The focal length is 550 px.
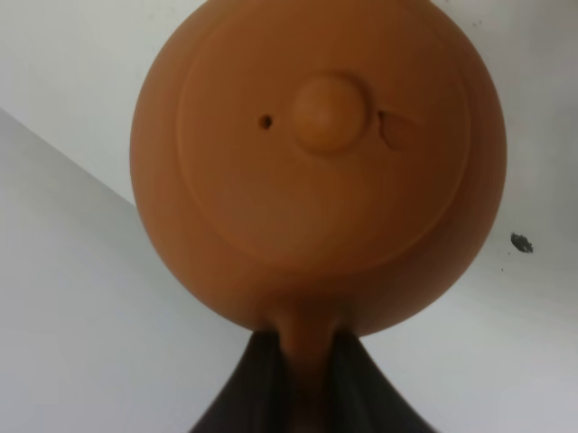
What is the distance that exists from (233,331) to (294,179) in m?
0.38

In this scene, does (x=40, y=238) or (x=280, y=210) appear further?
(x=40, y=238)

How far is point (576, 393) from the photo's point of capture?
0.23 meters

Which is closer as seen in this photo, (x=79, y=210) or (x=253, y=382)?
(x=253, y=382)

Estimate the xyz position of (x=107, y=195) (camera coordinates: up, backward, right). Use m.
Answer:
(0.015, -0.490, -0.161)

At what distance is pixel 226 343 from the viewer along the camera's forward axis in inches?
17.76

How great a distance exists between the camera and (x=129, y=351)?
0.44m

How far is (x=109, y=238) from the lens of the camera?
47.5 centimetres

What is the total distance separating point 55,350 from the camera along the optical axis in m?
0.44

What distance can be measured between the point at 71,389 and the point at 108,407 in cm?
3.3

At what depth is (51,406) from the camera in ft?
1.38

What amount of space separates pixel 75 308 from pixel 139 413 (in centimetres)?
10.1

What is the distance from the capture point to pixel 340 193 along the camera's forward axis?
0.10 m

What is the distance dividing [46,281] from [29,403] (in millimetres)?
96

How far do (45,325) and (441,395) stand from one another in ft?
1.02

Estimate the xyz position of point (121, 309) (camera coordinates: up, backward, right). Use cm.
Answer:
(-8.0, -45.3, -13.7)

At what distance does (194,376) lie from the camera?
0.43 m

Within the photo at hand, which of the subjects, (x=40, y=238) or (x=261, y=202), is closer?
(x=261, y=202)

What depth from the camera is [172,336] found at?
44.8 centimetres

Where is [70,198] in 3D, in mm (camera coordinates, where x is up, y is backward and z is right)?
(12, -490, -193)
